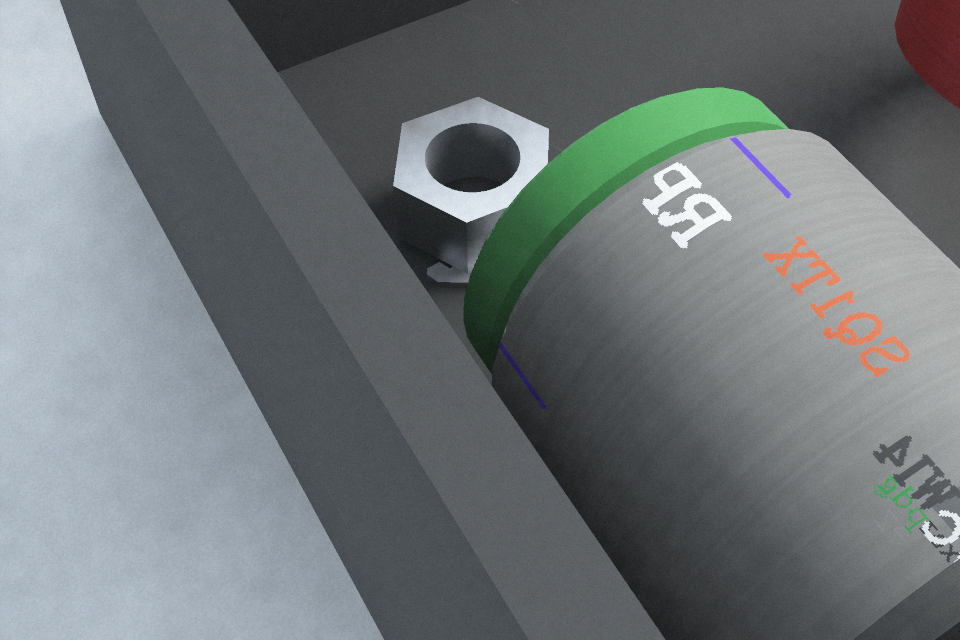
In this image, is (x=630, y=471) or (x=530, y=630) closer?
(x=530, y=630)

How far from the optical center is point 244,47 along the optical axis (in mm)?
195

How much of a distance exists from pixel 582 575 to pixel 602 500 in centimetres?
7.6

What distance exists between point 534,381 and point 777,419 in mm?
50

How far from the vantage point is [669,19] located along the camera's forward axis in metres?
0.376

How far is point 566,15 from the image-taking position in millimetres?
377

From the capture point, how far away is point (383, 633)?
0.257m

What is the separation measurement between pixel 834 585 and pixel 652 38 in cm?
22.8

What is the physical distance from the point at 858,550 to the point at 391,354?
0.077m

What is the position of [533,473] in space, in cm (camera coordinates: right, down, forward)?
(0.7, 1.9, 14.8)

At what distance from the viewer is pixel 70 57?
0.372 metres

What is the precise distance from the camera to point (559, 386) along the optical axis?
0.721 feet

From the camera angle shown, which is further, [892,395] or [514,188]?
[514,188]

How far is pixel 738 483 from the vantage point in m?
0.193

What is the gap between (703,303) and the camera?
0.670ft

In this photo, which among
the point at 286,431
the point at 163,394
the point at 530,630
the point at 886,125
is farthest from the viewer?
the point at 886,125

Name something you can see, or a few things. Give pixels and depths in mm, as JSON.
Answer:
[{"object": "nut", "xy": [455, 156], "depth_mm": 326}]

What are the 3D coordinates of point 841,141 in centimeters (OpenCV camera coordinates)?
(10.3, -5.1, 34.4)
